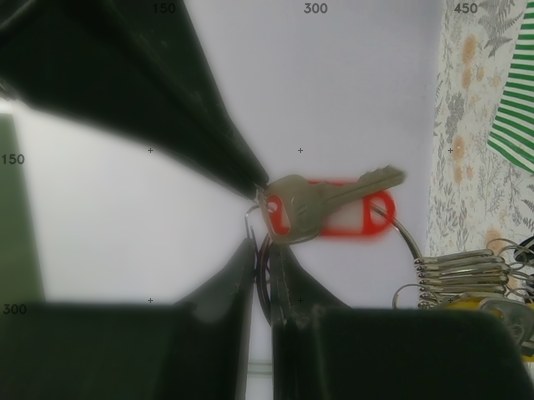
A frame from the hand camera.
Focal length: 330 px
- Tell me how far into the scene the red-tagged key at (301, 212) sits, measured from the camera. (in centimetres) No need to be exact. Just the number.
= 13
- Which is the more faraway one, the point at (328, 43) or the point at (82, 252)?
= point at (82, 252)
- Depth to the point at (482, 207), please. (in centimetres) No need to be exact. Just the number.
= 45
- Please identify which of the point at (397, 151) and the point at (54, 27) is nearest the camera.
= point at (54, 27)
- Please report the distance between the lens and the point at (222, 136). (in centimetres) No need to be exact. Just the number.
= 10
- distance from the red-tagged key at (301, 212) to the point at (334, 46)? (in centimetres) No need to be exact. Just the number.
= 60
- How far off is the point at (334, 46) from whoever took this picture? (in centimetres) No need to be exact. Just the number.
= 63
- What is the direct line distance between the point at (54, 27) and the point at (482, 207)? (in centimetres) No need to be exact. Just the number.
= 51
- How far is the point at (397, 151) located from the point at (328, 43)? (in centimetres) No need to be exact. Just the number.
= 25
